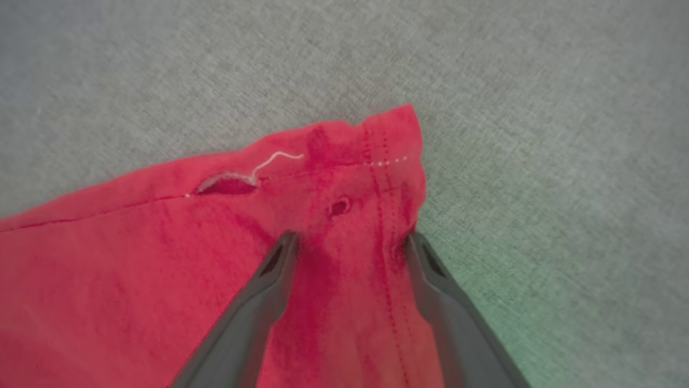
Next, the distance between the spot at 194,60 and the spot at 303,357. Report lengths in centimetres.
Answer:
They're about 12.4 centimetres apart.
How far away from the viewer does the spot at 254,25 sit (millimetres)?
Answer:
About 103 millimetres from the camera.
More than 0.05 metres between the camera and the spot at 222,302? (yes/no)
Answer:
Yes
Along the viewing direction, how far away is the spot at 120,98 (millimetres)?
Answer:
About 105 millimetres from the camera.
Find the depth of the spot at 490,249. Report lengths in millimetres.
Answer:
Depth: 99 millimetres.
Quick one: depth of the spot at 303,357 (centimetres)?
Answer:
10.2 centimetres, roughly.
